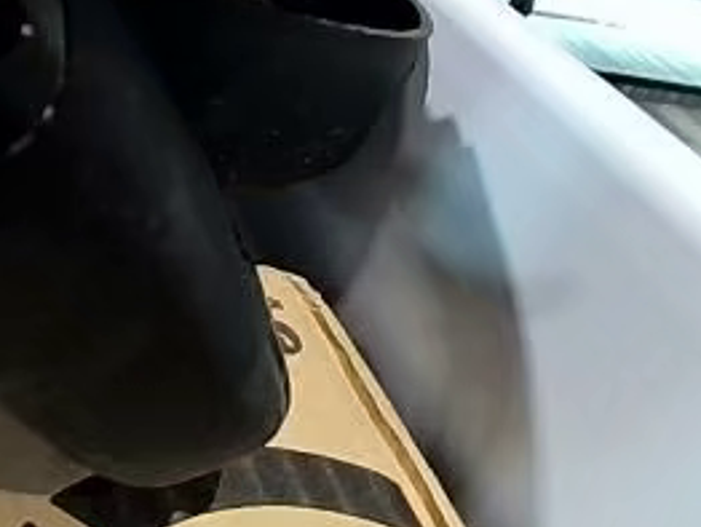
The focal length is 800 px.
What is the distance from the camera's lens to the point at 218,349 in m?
0.077

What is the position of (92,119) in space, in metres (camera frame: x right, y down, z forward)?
(-0.019, -0.011, 0.056)

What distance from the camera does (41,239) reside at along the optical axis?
58 millimetres

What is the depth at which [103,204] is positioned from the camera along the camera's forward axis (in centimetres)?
5.9

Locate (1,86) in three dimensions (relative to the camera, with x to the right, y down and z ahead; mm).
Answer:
(-23, -12, 49)

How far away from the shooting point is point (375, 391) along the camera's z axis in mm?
134

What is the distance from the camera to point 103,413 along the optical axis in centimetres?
7.4

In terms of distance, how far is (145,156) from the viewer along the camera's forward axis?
0.202 ft

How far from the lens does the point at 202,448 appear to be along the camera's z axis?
84 millimetres

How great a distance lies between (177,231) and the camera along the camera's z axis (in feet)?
0.219

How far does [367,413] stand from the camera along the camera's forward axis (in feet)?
0.414
